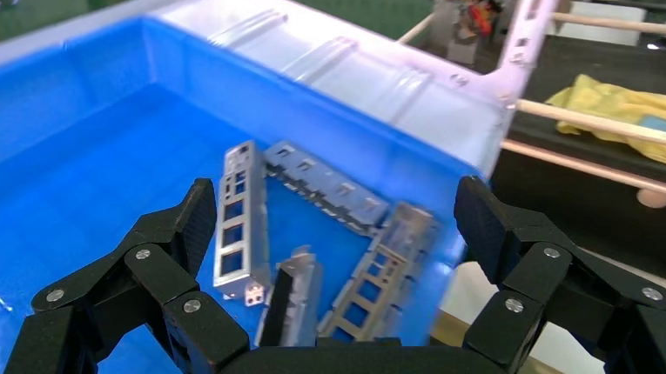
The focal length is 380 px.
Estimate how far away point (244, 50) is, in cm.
49.3
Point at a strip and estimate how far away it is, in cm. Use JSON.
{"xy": [289, 305], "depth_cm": 22.9}
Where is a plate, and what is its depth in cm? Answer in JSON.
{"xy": [326, 186], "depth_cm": 31.0}
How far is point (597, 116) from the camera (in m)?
0.83
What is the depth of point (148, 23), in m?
0.37
